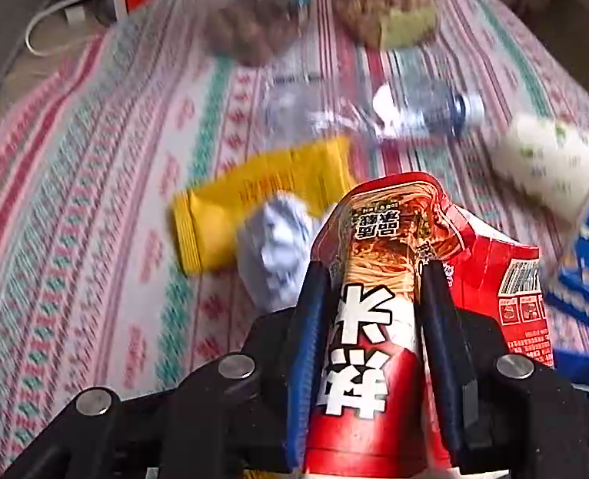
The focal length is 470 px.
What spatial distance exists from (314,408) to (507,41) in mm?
503

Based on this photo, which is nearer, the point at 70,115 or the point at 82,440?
the point at 82,440

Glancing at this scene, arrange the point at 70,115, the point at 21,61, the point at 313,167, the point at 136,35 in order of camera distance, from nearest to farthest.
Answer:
1. the point at 313,167
2. the point at 70,115
3. the point at 136,35
4. the point at 21,61

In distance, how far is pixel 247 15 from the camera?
15.73 inches

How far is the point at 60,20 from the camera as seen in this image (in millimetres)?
947

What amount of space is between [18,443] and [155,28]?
0.44 m

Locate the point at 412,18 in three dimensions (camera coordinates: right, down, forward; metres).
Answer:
(0.115, -0.220, 0.428)

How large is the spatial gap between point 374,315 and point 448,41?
0.45 metres

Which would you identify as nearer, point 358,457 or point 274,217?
point 358,457

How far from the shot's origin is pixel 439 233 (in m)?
0.13

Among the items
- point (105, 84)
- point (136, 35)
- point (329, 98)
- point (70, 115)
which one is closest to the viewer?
point (329, 98)

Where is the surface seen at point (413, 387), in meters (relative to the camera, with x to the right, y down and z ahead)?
(0.024, 0.033, 0.097)

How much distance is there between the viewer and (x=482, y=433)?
7.1 cm

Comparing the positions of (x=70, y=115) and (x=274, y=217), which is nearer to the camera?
(x=274, y=217)

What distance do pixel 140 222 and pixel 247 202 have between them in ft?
0.27

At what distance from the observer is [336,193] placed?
32.0cm

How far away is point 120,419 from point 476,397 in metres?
0.06

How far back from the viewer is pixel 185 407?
75 mm

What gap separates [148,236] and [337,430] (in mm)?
263

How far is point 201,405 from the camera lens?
0.250 feet

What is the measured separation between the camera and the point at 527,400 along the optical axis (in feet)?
0.23

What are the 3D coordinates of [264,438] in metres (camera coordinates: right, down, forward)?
(-0.006, 0.033, 0.075)

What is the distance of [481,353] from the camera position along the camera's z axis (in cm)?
8.7
